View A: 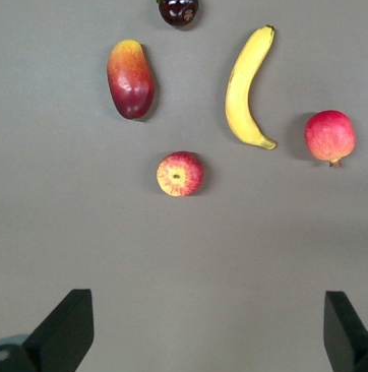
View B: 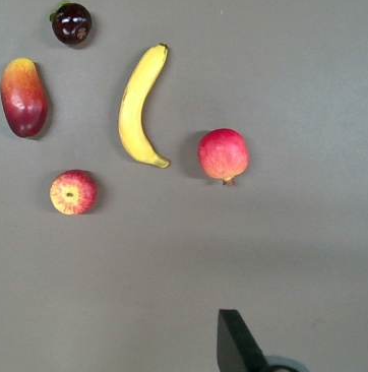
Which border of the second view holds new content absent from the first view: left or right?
Right
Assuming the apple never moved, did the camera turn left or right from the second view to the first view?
Left
